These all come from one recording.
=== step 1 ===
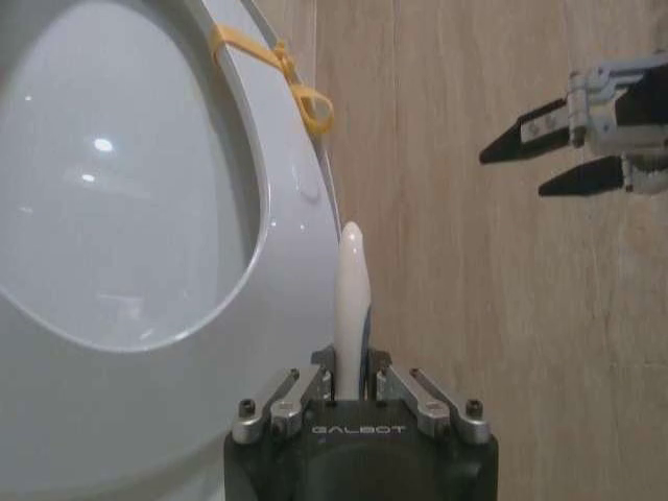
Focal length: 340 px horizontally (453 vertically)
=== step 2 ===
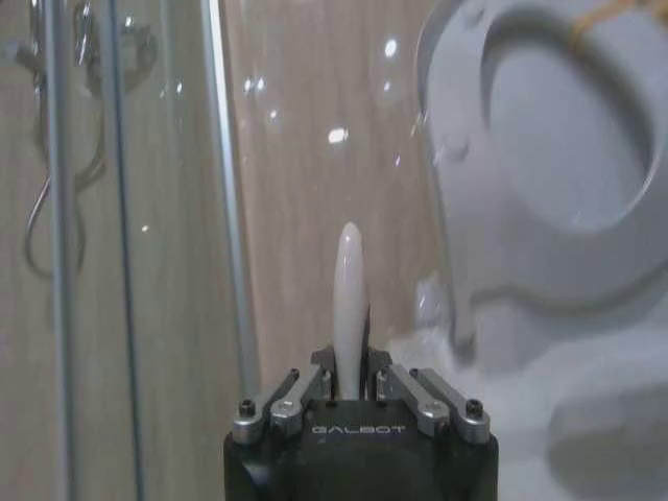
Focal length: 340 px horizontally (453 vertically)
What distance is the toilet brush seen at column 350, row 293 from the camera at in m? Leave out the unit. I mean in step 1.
0.182
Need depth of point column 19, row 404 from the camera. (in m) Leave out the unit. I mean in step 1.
0.183
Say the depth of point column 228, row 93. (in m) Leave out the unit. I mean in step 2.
0.787
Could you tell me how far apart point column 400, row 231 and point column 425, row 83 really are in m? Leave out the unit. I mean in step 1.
0.208
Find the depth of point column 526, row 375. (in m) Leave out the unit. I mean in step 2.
0.456
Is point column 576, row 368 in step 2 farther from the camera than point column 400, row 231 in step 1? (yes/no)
no
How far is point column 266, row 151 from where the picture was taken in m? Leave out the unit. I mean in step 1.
0.321
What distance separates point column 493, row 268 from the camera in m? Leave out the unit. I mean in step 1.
0.521
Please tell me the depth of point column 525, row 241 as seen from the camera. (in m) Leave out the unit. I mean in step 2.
0.456
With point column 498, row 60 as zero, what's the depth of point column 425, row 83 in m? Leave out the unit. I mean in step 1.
0.087
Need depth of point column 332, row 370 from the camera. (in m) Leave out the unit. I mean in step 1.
0.176
